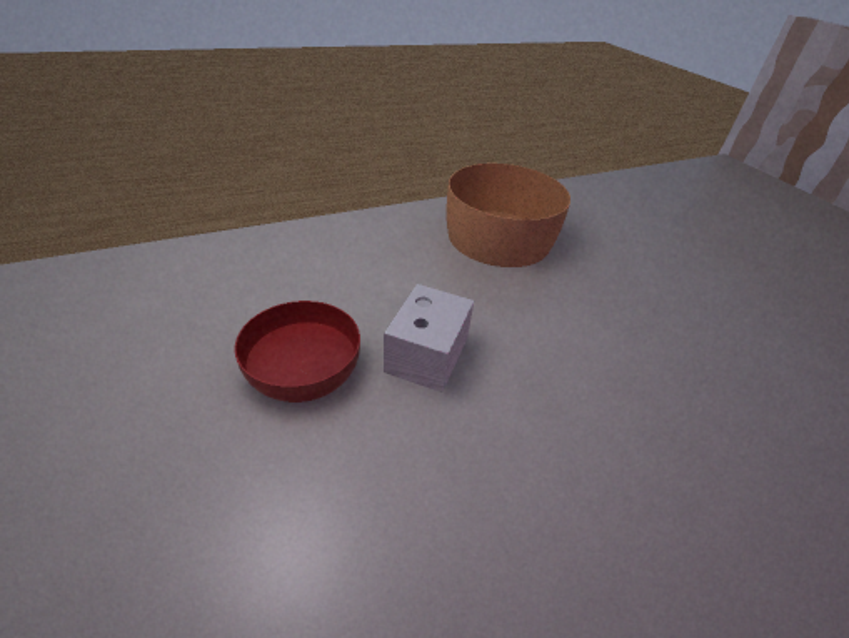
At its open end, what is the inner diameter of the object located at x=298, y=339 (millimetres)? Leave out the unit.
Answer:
110
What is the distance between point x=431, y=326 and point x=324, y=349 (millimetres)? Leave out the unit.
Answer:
112
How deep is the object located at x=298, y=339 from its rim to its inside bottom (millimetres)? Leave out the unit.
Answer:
25
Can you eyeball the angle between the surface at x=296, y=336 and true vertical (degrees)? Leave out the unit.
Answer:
90
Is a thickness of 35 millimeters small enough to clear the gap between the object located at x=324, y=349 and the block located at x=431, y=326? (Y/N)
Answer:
N.
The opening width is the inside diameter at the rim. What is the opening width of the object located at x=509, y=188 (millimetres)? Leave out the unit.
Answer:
156
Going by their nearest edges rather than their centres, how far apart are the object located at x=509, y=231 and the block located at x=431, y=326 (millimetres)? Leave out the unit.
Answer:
137
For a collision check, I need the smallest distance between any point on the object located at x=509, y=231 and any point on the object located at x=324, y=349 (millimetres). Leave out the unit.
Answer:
205
